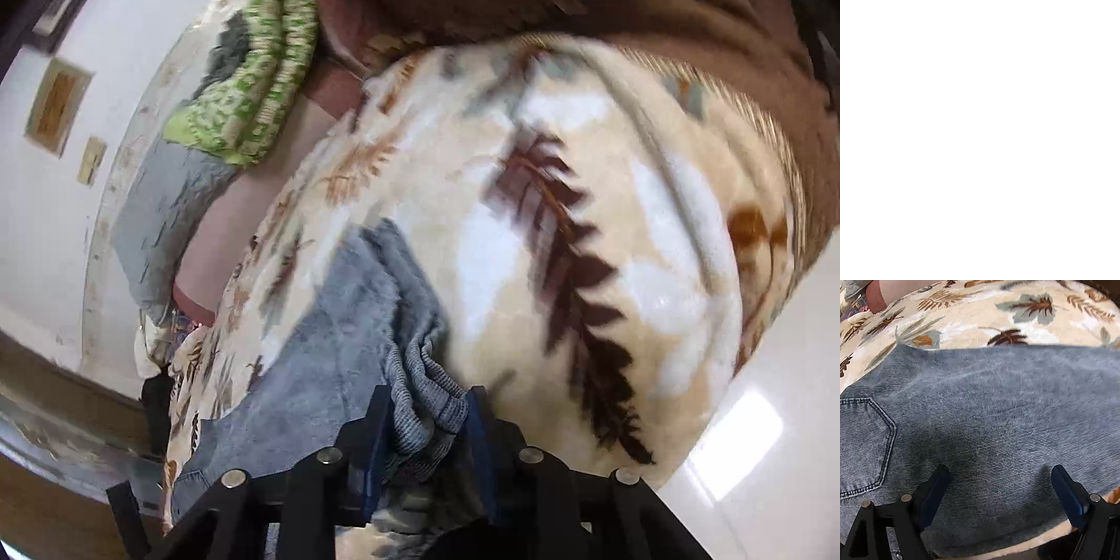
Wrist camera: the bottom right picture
1. In terms of distance to the camera, which is greater: the spot at pixel (991,464) or the leaf-print blanket @ (990,312)? Format: JSON
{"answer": "leaf-print blanket @ (990,312)"}
2. closer to camera: the spot at pixel (1013,467) or the spot at pixel (1056,470)? Format: JSON
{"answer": "spot at pixel (1056,470)"}
3. Which is the more faraway one, the spot at pixel (1023,361) or the spot at pixel (949,329)? Format: JSON
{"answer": "spot at pixel (949,329)"}
4. distance camera the spot at pixel (1118,473)
I need it in metres. Format: JSON
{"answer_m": 0.098}
